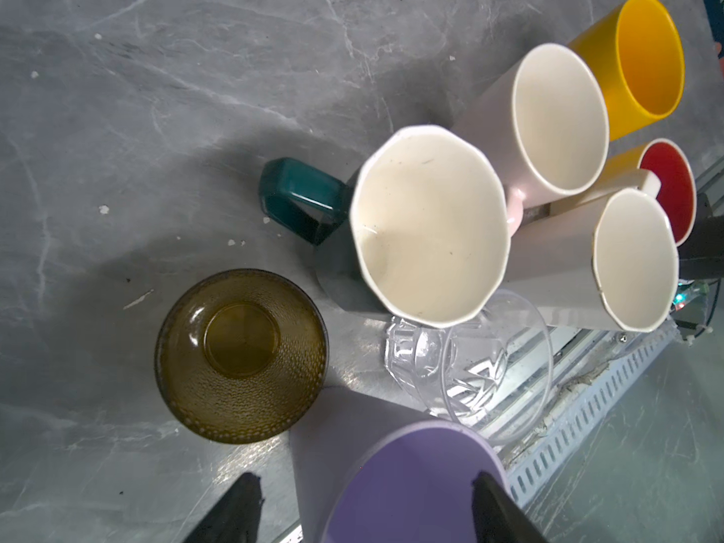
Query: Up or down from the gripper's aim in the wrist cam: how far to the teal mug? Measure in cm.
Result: Up: 2 cm.
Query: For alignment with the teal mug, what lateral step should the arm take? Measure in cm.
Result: Right: 5 cm.
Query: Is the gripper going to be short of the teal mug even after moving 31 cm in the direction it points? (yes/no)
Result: No.
